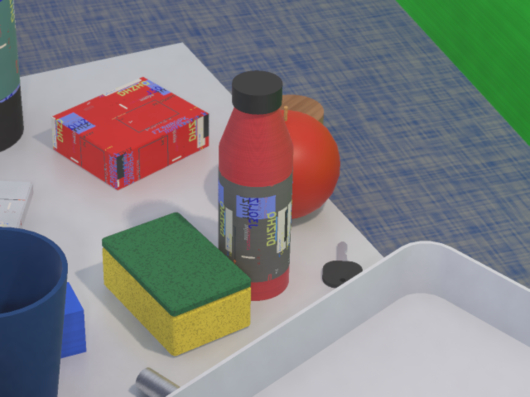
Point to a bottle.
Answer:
[257, 184]

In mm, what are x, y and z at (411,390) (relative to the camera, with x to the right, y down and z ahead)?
(86, 113, 875)

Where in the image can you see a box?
(130, 132)

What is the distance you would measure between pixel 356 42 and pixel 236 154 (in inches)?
14.82

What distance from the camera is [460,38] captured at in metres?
1.555

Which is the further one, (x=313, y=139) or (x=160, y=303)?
(x=313, y=139)

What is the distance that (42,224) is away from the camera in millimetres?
1012

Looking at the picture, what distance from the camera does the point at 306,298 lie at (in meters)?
0.950

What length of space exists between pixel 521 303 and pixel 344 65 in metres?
0.364

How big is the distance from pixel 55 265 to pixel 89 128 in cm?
25.6

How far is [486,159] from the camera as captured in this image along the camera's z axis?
109.6 centimetres

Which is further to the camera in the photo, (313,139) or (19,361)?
(313,139)

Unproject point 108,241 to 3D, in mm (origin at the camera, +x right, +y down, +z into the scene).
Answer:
(-98, 27, 934)

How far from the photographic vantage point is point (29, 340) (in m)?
0.786

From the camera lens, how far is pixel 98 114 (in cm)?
107.7

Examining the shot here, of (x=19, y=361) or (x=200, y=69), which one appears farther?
(x=200, y=69)

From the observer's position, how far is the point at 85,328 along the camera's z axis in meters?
0.921

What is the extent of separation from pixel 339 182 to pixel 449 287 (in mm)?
156

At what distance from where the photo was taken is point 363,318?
924 mm
